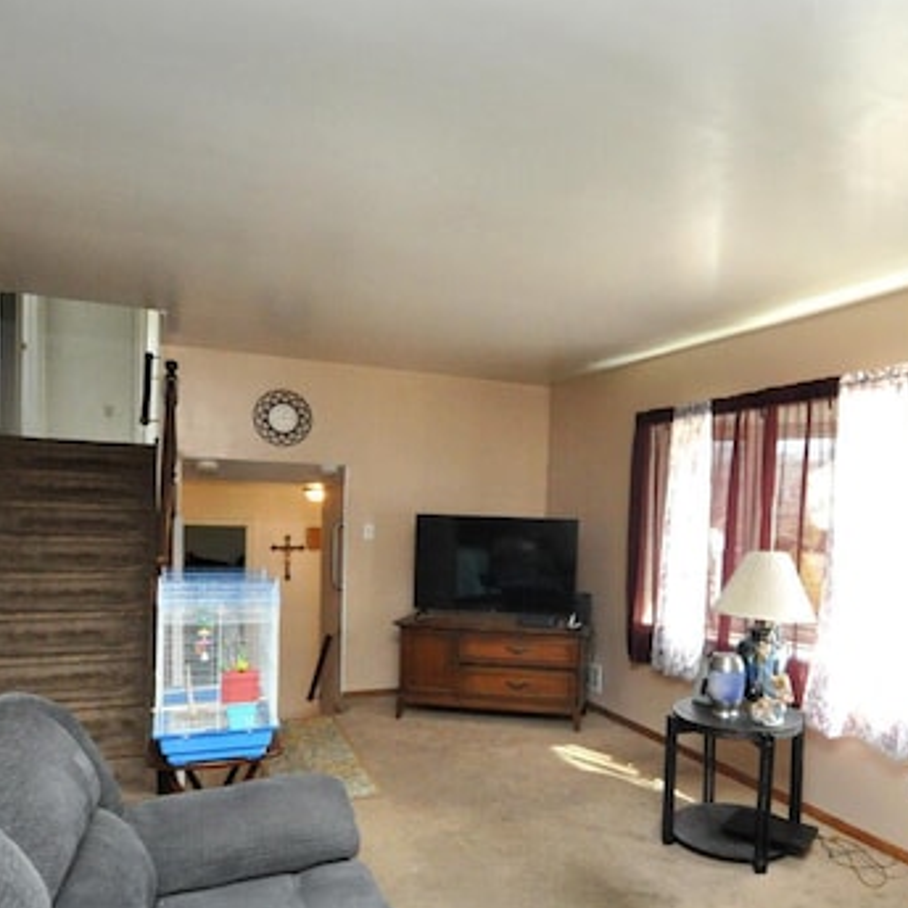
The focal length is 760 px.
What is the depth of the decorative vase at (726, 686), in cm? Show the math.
Endpoints: (725, 651), (725, 713)
Physical span ≈ 27.5 cm
Apparent span = 713 - 651 = 62 px
Distance = focal length * physical span / apparent span = 760 * 27.5 / 62 = 337.1 cm
